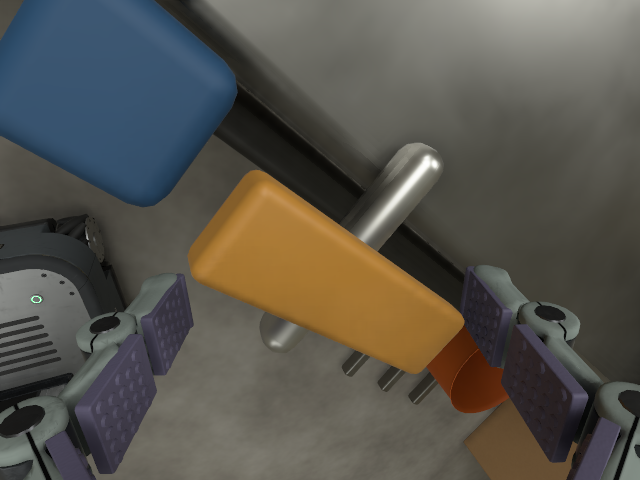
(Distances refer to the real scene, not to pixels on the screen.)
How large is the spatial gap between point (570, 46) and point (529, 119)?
3.0cm

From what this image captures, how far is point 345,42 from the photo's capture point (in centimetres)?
12.3

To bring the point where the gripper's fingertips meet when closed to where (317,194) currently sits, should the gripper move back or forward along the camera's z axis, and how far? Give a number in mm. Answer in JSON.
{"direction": "forward", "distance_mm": 96}

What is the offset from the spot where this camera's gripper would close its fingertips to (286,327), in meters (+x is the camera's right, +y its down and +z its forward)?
(-0.015, 0.012, 0.005)

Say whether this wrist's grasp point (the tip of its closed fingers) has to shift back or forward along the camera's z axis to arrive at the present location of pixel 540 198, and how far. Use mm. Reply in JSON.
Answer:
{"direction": "forward", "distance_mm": 47}

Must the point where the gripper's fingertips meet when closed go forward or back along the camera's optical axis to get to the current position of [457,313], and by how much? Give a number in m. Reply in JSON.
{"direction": "back", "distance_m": 0.029}

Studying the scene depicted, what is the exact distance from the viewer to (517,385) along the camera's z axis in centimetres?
10.4

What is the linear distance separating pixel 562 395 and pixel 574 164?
5.50 inches

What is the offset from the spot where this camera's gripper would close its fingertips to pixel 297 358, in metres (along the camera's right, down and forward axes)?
(-0.083, 0.405, 1.229)

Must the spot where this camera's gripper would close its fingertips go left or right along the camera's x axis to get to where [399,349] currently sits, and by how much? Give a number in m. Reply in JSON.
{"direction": "right", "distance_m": 0.020}

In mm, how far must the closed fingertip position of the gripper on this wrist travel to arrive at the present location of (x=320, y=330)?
50

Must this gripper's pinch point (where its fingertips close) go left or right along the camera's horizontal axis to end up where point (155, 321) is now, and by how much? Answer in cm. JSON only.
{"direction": "left", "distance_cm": 5.1}

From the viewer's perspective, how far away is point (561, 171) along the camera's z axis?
18.2 cm

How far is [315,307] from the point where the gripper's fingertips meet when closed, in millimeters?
55

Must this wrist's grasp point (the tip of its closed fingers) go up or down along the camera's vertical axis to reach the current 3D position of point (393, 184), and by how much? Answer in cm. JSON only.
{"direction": "up", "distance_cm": 4.1}

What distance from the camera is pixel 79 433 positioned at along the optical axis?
9.1 cm

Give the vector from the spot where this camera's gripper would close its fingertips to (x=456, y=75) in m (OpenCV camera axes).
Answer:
(0.049, -0.083, 0.003)

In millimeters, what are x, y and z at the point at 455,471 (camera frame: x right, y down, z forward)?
(784, 1339, 2195)

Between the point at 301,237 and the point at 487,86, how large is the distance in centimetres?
11.7

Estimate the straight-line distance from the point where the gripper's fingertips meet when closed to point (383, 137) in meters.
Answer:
0.064
